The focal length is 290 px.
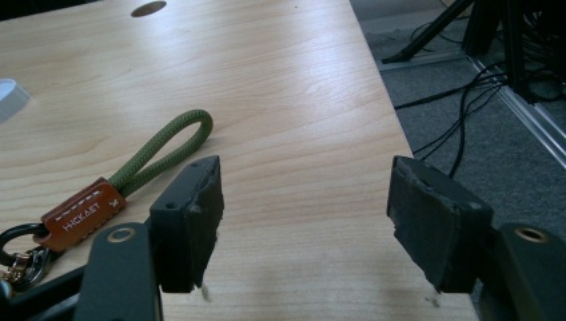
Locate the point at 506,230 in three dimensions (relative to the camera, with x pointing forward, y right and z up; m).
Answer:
(0.064, 0.050, -0.016)

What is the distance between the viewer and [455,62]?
1.22 meters

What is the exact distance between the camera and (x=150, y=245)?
0.212ft

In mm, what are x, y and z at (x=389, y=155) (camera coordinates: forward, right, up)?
(153, 56, 2)

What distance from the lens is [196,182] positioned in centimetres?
8.2

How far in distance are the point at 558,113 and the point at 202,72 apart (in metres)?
1.21

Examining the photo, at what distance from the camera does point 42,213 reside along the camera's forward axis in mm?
171

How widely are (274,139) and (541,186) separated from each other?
3.134ft

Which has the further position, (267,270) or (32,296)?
(267,270)

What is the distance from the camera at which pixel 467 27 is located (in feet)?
3.90

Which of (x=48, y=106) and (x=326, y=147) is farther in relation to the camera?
(x=48, y=106)

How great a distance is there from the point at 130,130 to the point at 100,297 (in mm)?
183

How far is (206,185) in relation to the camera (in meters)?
0.08

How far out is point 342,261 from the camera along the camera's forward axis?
4.76 inches

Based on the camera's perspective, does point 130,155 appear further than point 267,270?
Yes

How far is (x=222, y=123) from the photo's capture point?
7.67 inches

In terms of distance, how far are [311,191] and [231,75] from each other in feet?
0.44

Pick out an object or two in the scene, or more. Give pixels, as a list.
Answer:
- green cord keychain (143, 161)
